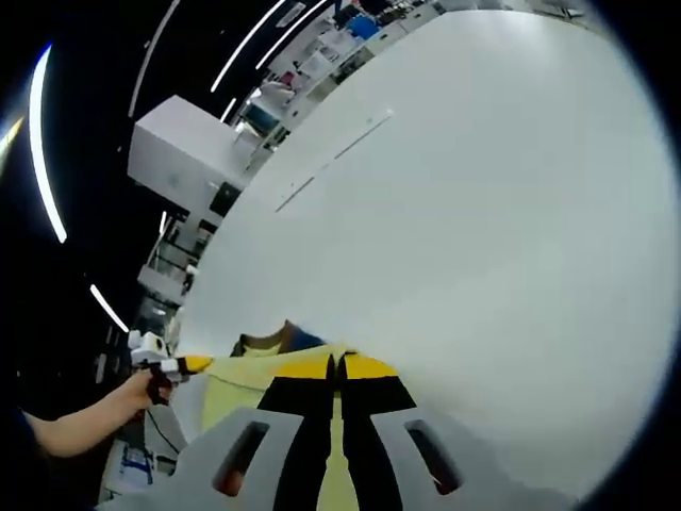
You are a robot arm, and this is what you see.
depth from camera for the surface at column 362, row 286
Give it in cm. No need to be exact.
18 cm
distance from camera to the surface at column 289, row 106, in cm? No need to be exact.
199 cm
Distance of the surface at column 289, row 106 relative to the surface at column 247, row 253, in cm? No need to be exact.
220 cm
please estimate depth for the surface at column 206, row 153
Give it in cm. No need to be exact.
236 cm
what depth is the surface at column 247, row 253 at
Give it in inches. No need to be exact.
19 in
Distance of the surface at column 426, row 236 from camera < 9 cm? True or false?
false
